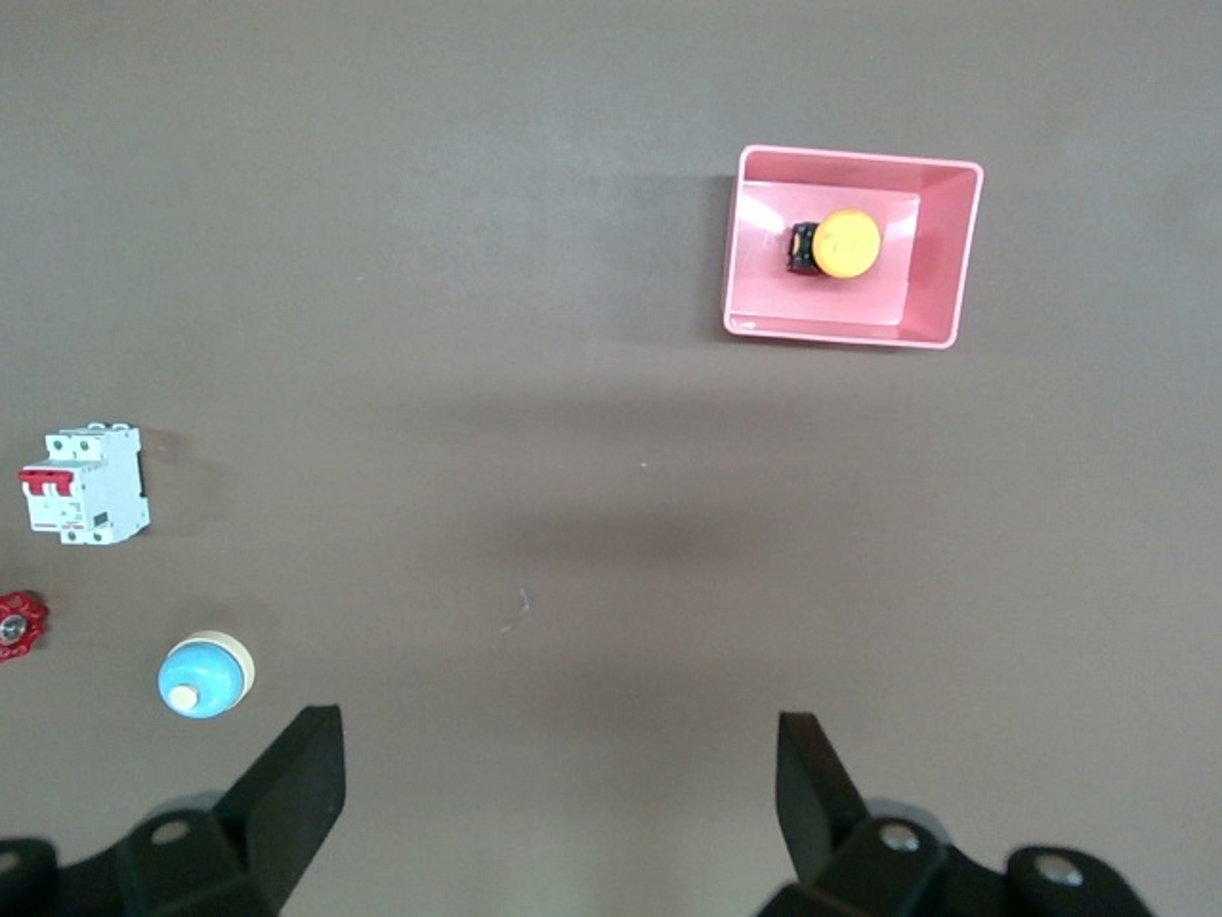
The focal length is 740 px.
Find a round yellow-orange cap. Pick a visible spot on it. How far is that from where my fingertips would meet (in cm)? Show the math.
Where the fingertips would meet: at (567, 730), depth: about 16.4 cm
Round yellow-orange cap: at (846, 243), depth: about 42.9 cm
Ahead = object depth - fingertip depth = 42.9 - 16.4 = 26.5 cm
Right of the fingertips: about 14.5 cm
Down from the fingertips: about -18.7 cm
Distance = sqrt(ahead^2 + right^2 + down^2) = sqrt(26.5^2 + 14.5^2 + (-18.7)^2) = 35.5 cm
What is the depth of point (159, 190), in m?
0.494
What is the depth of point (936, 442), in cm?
54.1
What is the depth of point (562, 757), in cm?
59.7
